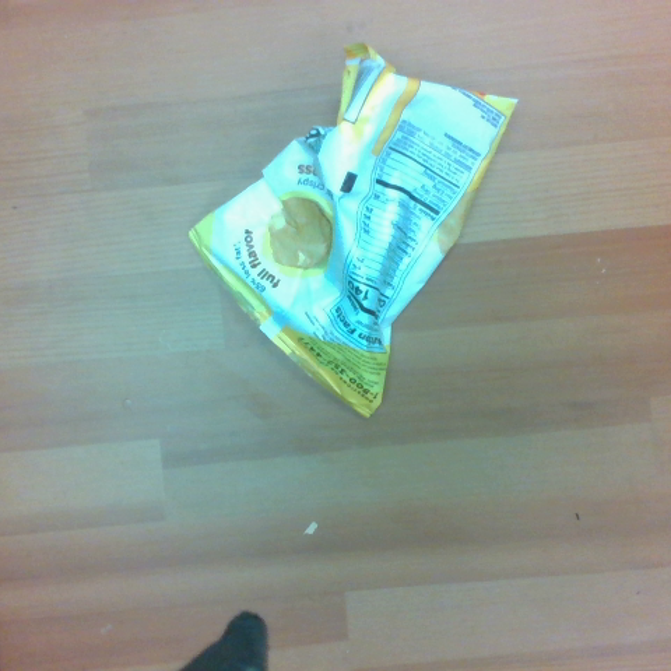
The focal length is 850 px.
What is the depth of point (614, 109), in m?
0.418
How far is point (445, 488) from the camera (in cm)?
41.7
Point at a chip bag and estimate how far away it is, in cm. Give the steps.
Location: (362, 239)
Opposite edges: (273, 342), (400, 74)
Apparent size = sqrt((400 - 273)^2 + (342 - 74)^2) = 297 px
True size ≈ 13.6 cm
Distance = focal length * true size / apparent size = 850 * 13.6 / 297 = 38.9 cm
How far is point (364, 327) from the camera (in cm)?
38.0
